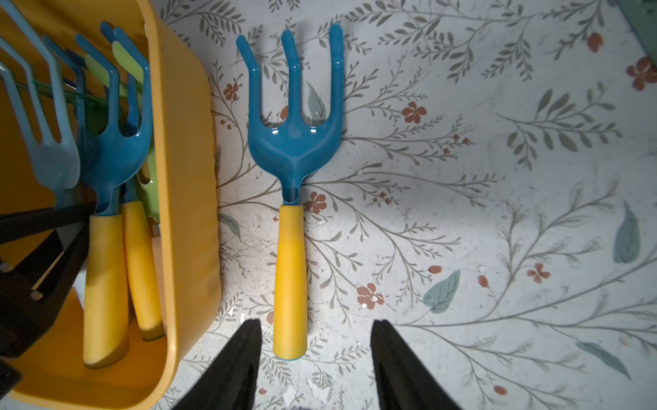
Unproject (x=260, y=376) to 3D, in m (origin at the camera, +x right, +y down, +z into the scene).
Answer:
(-0.049, 0.138, 0.194)

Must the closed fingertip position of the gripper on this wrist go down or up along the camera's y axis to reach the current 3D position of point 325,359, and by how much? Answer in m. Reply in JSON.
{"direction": "down", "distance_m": 0.067}

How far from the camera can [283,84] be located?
179 millimetres

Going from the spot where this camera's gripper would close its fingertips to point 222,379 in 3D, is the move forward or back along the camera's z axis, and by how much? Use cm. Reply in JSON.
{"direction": "back", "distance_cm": 3.1}

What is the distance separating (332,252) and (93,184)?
7.31 inches

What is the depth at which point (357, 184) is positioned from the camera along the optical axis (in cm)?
17.1

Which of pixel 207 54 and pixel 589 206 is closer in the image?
pixel 589 206

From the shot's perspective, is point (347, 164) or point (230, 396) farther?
point (347, 164)

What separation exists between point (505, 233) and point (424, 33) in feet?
0.458

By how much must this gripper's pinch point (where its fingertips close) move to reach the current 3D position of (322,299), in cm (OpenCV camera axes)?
(0.2, 2.1, 8.6)

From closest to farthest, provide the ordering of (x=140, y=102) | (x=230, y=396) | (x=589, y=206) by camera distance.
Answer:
(x=230, y=396) < (x=589, y=206) < (x=140, y=102)

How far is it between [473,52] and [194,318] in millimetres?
245

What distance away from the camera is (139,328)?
184mm

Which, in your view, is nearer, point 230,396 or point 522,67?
point 230,396

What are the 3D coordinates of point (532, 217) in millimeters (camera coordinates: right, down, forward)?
(141, 10, 152)

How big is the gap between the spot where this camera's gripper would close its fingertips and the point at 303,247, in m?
0.076

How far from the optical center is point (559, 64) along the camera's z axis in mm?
146

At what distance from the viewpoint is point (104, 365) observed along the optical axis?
166 millimetres

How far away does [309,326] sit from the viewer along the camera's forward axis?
7.26 inches

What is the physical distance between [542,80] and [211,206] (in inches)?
9.45

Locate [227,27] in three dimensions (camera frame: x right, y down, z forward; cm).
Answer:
(-7.4, -13.1, 18.6)

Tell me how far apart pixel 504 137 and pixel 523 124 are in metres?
0.013

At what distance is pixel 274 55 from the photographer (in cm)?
17.9

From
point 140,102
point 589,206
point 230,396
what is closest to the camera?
point 230,396

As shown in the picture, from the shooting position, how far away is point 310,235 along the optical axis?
0.591ft

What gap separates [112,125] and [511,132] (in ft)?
0.922

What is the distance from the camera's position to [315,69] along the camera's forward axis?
0.174 m
